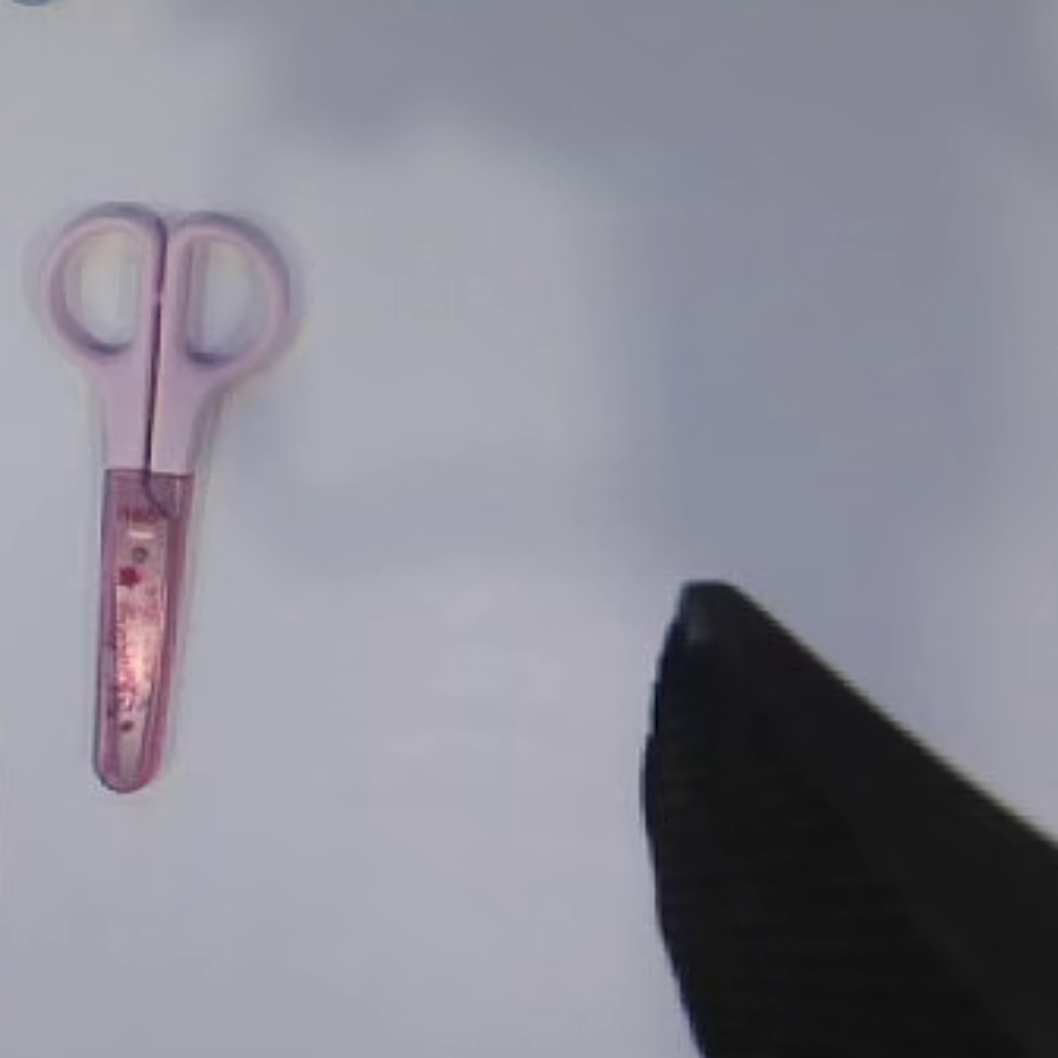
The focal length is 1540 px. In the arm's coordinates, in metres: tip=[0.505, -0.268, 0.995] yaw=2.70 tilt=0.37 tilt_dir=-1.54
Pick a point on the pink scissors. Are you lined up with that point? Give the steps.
Pink scissors: pixel (152, 495)
Where the gripper would land: (456, 331)
Gap right in the picture: about -0.063 m
Gap up in the picture: about -0.035 m
Picture right, in the arm's axes = (cos(yaw), sin(yaw)) = (cos(2.70), sin(2.70)) = (-0.904, 0.427)
Picture up, in the arm's axes = (-sin(yaw), cos(yaw)) = (-0.427, -0.904)
Move = gap right * picture right + gap up * picture up = -0.063 * (-0.904, 0.427) + (-0.035) * (-0.427, -0.904) = (0.072, 0.005) m
Target = tip + move = (0.505, -0.268) + (0.072, 0.005) = (0.577, -0.263) m
Distance to move = sqrt(0.072^2 + 0.005^2) = 0.072 m
Lined up (within 0.02 m)? 0.072 >= 0.02, so no
